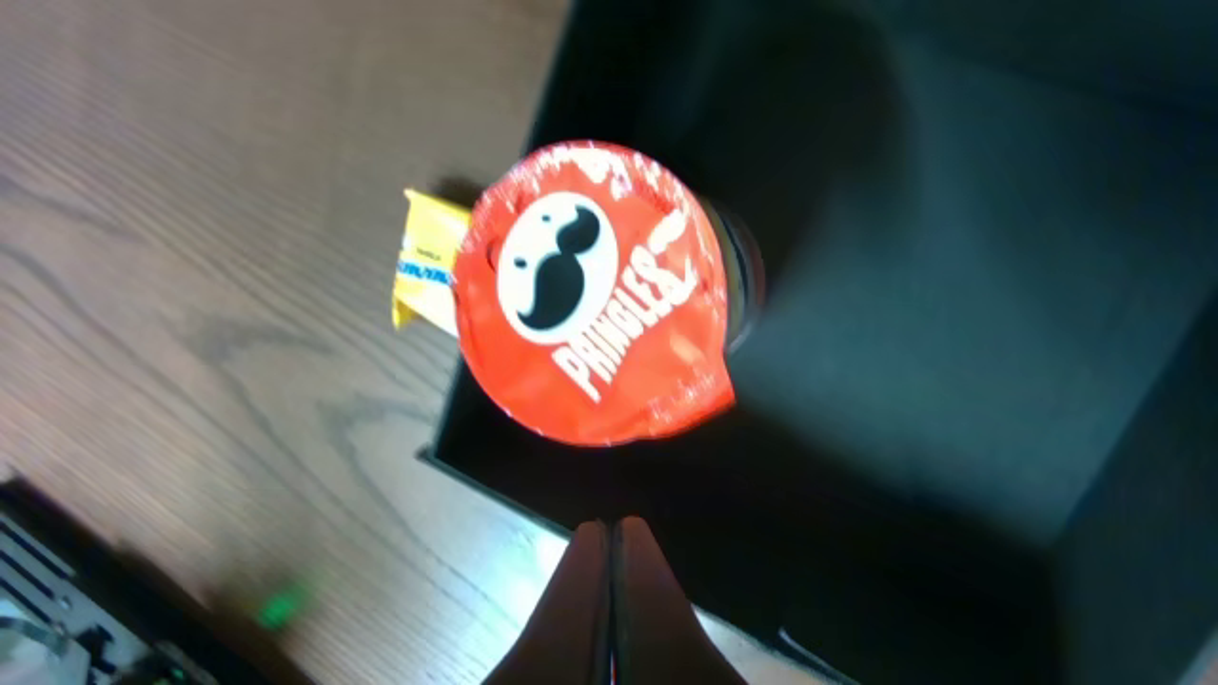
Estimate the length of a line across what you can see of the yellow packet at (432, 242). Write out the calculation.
True size: about 4.8 cm
Endpoints: (424, 317), (437, 199)
Apparent size = sqrt((437 - 424)^2 + (317 - 199)^2) = 119 px
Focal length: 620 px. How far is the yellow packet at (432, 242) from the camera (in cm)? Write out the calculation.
Depth = focal length * true size / apparent size = 620 * 4.8 / 119 = 25.0 cm
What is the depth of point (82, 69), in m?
0.340
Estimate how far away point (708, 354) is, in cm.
13.9
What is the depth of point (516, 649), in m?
0.060
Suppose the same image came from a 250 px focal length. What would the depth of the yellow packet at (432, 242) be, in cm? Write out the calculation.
Depth = focal length * true size / apparent size = 250 * 4.8 / 119 = 10.1 cm
